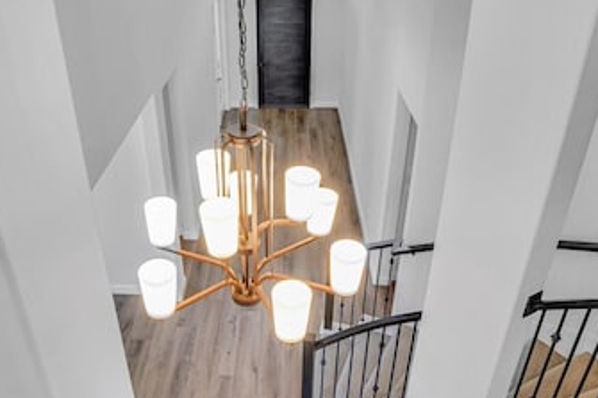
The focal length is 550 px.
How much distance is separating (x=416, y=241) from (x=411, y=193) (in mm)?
396

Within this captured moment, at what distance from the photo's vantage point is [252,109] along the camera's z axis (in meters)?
9.09

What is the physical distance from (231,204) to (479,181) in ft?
3.08

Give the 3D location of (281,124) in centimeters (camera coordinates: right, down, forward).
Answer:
(-30, -121, 866)

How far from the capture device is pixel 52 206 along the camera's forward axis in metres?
2.04

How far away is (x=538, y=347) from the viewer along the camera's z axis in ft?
12.9

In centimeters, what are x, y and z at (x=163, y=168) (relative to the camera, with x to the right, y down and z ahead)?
(-118, -27, 468)

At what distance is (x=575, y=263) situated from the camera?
372 cm

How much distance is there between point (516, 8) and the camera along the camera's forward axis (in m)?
1.71

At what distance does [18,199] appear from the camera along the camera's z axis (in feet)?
5.97

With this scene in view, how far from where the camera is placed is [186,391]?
430cm

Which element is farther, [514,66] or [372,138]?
[372,138]

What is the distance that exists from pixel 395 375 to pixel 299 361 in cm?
80

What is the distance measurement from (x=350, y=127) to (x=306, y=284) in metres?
5.66

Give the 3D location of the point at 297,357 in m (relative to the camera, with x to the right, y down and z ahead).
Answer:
(-0.03, 1.27, 4.55)

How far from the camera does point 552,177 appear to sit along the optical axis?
1647 mm

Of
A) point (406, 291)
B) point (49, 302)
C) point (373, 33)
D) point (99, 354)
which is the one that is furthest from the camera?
point (373, 33)

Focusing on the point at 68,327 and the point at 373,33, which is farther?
the point at 373,33

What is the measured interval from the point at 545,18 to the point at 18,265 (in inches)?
73.4

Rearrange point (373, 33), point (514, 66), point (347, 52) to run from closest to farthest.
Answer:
point (514, 66) < point (373, 33) < point (347, 52)

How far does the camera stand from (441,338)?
265cm

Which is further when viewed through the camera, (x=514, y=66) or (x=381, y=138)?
(x=381, y=138)

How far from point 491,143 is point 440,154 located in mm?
1733
